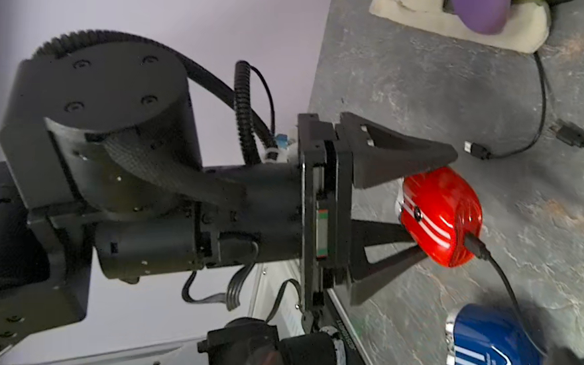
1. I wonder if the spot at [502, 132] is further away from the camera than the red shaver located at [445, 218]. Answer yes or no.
Yes.
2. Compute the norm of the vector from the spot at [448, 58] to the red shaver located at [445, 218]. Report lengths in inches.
~6.8 in.
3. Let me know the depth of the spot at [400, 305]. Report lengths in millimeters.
~431 mm.
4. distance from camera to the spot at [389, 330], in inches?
~17.6 in.
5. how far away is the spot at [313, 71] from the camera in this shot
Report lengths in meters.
~0.697 m.
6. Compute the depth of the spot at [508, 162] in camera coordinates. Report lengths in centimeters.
~29.7 cm.
